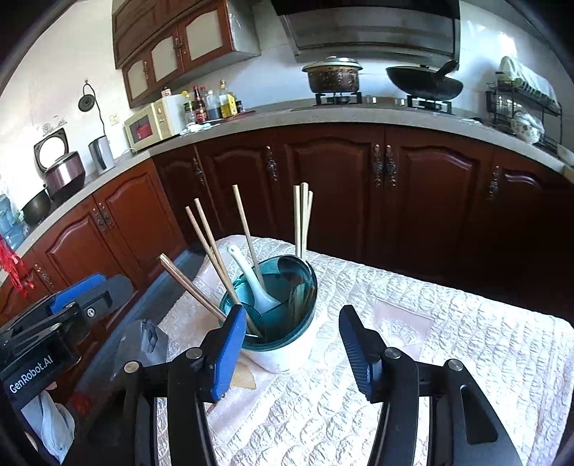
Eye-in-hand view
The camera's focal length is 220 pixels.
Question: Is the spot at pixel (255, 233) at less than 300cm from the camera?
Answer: yep

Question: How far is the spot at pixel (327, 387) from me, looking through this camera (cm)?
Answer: Approximately 26.4cm.

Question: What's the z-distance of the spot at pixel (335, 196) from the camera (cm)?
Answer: Depth: 80.2cm.

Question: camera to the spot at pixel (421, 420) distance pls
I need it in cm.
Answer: It's about 19.2cm away.

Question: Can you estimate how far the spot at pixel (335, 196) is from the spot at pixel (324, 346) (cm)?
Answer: That's roughly 61.8cm.

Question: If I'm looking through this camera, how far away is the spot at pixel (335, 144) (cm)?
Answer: About 67.2cm.

